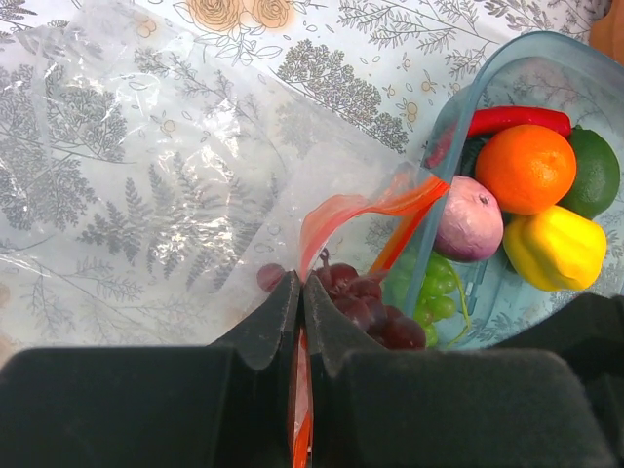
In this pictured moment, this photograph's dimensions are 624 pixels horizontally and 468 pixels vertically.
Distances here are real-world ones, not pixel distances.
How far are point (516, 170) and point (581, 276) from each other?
122mm

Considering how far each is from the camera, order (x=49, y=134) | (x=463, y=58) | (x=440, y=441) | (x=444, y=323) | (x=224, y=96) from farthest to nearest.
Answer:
(x=444, y=323)
(x=463, y=58)
(x=224, y=96)
(x=49, y=134)
(x=440, y=441)

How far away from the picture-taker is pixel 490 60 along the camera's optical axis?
25.9 centimetres

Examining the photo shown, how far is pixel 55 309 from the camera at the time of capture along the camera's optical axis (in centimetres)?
26.0

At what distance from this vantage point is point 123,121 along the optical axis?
0.257 meters

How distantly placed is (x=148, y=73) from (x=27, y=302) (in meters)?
0.175

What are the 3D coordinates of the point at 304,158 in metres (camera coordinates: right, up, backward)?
(0.000, 0.063, -0.306)

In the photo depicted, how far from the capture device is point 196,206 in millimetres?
282

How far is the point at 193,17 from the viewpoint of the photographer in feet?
0.861

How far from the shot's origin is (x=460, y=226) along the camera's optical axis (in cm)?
28.9

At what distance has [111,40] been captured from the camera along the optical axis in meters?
0.248

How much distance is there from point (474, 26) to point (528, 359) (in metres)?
0.393

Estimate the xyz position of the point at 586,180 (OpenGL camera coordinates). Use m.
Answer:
(0.253, 0.051, -0.338)

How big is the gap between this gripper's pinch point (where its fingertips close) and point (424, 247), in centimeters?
14.7

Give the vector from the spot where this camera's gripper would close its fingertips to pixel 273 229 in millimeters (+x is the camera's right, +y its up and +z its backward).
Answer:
(-23, 24, -157)

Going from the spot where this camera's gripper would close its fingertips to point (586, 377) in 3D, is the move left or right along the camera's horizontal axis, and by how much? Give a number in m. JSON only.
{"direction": "right", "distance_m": 0.102}

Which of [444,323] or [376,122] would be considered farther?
[444,323]

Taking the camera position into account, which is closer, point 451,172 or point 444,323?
point 451,172

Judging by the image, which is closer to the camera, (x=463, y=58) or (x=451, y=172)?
(x=451, y=172)

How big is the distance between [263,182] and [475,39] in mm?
238

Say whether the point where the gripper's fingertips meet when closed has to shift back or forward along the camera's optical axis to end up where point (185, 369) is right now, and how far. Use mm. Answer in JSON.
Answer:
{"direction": "back", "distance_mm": 118}

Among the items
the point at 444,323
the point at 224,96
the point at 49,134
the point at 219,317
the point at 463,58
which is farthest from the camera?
the point at 444,323

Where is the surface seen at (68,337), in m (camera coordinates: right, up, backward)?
(-0.165, -0.070, -0.265)

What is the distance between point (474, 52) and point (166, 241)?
317 millimetres

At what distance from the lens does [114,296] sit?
27.2cm

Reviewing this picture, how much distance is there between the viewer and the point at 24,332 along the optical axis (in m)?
0.255

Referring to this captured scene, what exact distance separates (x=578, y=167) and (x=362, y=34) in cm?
22.4
